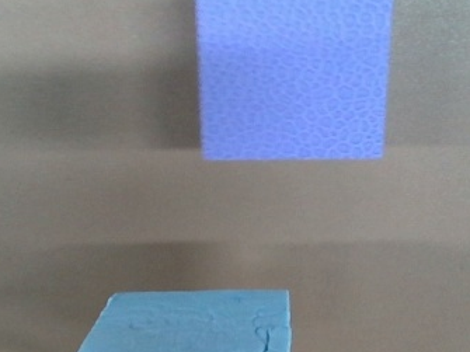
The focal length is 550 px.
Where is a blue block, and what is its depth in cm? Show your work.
Location: (293, 37)
Edge pixels: (199, 61), (387, 61)
Apparent size = 387 - 199 = 188 px
Real size: about 5.7 cm
Distance = focal length * real size / apparent size = 550 * 5.7 / 188 = 16.7 cm
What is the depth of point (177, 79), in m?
0.225
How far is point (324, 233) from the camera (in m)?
0.244
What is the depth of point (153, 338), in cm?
15.9
